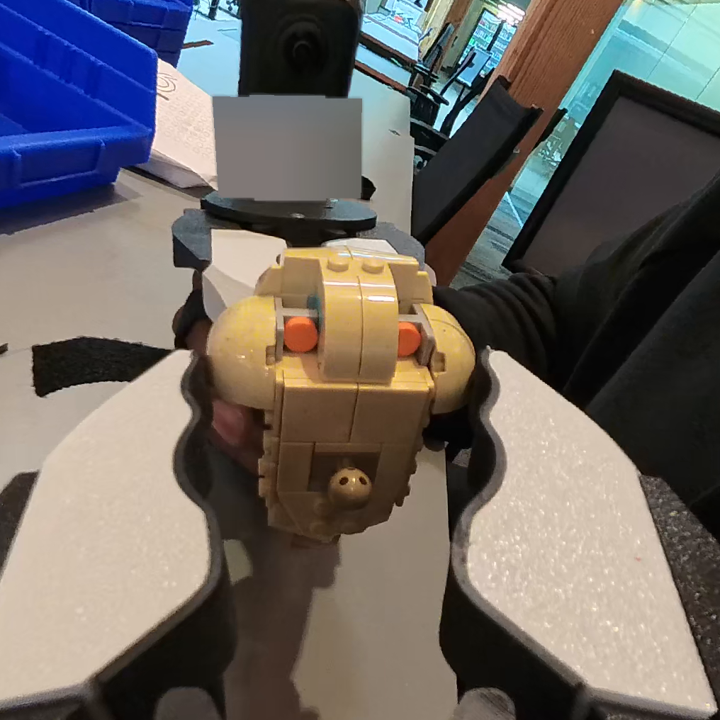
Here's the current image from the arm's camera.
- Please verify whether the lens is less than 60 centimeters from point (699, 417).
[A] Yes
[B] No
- [A] Yes
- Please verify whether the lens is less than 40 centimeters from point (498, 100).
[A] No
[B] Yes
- [A] No
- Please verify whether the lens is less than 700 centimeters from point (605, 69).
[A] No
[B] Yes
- [B] Yes
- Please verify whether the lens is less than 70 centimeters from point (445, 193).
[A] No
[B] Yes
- [A] No
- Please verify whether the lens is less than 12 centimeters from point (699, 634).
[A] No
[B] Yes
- [B] Yes
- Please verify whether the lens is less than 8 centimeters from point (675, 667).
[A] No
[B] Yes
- [B] Yes
